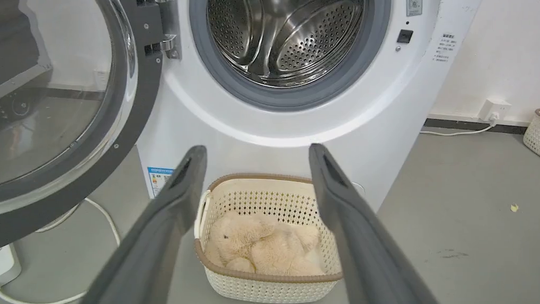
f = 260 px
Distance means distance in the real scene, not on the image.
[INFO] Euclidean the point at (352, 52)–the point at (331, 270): 44.8 cm.
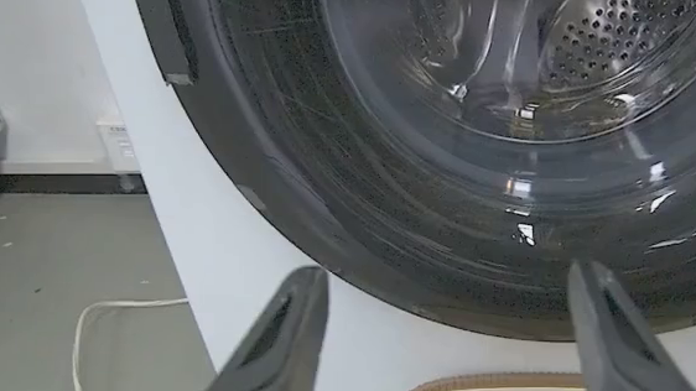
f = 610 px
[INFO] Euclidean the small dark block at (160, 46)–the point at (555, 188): 27.5 cm.
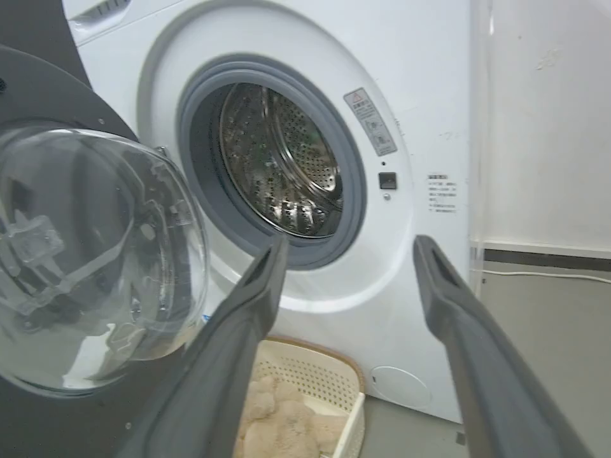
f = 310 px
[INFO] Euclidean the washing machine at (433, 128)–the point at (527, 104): 56.5 cm.
